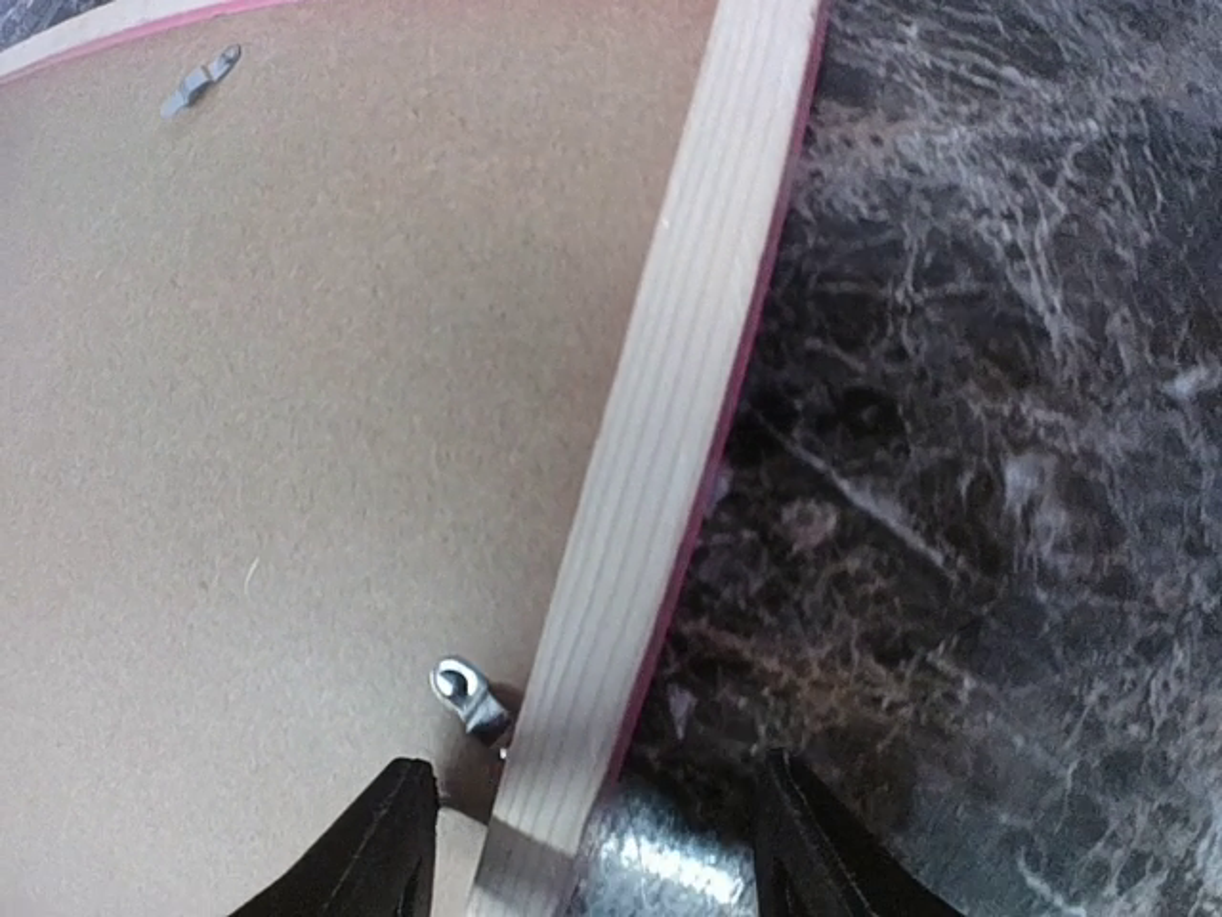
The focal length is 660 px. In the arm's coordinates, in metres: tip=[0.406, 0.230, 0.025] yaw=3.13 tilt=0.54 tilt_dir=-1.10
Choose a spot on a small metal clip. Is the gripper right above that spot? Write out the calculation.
Small metal clip: at (210, 75)
Spot straight below the gripper: (596, 792)
Gap right in the image ≈ -0.097 m
Gap up in the image ≈ 0.147 m
Image right, in the arm's axes = (cos(yaw), sin(yaw)) = (cos(3.13), sin(3.13)) = (-1.000, 0.012)
Image up, in the arm's axes = (-sin(yaw), cos(yaw)) = (-0.012, -1.000)
Move = gap right × image right + gap up × image up = -0.097 × (-1.000, 0.012) + 0.147 × (-0.012, -1.000) = (0.095, -0.148) m
Goal = tip + move = (0.406, 0.230) + (0.095, -0.148) = (0.501, 0.082) m
Length of the move = √(0.095² + (-0.148)²) = 0.176 m
Lined up (within 0.02 m)? 0.176 ≥ 0.02, so no
